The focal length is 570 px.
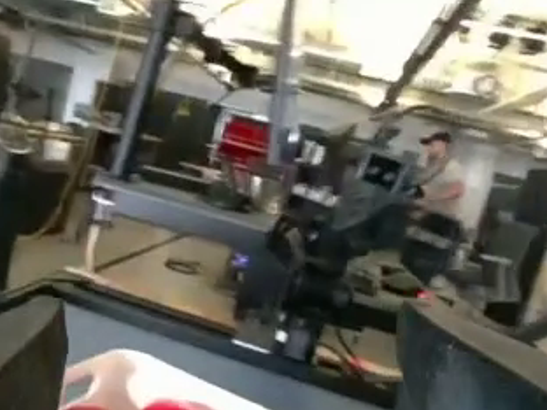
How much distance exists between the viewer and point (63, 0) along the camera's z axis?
4690mm

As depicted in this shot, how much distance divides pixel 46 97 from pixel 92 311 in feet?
14.591

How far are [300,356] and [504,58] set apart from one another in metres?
4.687

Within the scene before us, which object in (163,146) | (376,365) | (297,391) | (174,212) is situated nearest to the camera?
(297,391)

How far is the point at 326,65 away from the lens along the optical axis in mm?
4675

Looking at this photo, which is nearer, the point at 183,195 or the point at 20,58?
the point at 183,195

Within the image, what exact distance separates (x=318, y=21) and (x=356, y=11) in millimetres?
290

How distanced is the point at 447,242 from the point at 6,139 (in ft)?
4.511

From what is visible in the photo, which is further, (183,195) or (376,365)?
(183,195)

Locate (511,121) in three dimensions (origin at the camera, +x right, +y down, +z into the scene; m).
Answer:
(1.903, -0.672, 5.002)

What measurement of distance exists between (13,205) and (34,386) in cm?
170.8

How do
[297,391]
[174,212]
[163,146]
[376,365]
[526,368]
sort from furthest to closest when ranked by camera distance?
[163,146] → [174,212] → [376,365] → [297,391] → [526,368]

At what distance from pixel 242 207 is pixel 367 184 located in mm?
691

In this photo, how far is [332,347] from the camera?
2.706 ft

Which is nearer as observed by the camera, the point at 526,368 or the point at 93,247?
the point at 526,368

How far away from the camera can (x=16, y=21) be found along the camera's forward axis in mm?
4597

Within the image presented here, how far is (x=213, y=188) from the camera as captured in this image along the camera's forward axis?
1.287m

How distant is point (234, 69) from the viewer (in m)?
1.499

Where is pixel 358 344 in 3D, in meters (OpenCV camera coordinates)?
(0.151, 0.256, 1.066)

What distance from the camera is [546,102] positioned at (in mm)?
4923

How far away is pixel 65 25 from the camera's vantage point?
15.497 feet

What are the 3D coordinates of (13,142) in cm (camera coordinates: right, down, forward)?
(-76.7, -18.6, 158.6)

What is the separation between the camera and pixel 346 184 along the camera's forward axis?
61.4 cm
